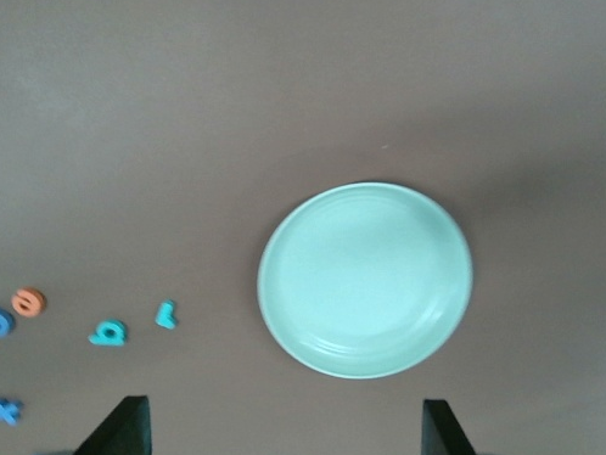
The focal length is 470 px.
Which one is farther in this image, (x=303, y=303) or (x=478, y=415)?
(x=478, y=415)

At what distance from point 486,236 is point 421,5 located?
218 millimetres

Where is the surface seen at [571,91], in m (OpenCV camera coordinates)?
(0.240, -0.121, 0.411)

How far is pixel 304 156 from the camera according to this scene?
428 millimetres

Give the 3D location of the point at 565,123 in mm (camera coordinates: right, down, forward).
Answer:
(239, -95, 419)

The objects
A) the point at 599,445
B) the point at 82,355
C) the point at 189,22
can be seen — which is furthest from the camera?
the point at 599,445

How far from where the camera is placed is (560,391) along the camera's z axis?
500 mm

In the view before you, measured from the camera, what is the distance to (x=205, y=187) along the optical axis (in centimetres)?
43.6

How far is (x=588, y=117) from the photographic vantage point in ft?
1.37

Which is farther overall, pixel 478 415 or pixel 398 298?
pixel 478 415

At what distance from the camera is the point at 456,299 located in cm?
44.7

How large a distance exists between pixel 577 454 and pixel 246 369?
39.7 centimetres

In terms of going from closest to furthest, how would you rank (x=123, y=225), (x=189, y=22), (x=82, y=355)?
(x=189, y=22) → (x=123, y=225) → (x=82, y=355)

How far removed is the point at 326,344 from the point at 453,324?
126 mm

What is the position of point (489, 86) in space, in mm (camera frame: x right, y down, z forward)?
(165, -124, 411)

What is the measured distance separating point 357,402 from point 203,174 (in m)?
0.29

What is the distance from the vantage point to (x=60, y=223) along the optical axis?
445 mm

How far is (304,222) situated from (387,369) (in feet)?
0.56

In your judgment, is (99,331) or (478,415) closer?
(99,331)

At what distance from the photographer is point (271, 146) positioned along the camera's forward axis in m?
0.42

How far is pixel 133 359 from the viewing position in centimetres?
48.6

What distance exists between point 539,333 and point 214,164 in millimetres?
372

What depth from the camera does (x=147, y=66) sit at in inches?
15.98
